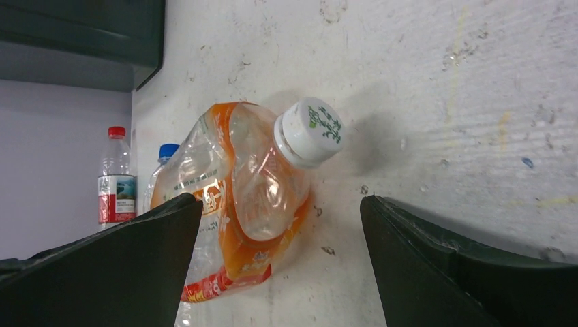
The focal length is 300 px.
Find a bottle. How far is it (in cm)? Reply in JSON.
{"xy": [115, 178], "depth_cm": 55.3}
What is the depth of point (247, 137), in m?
0.17
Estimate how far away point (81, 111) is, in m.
0.62
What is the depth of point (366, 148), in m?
0.16
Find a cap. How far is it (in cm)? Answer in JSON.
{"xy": [307, 129], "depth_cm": 12.5}
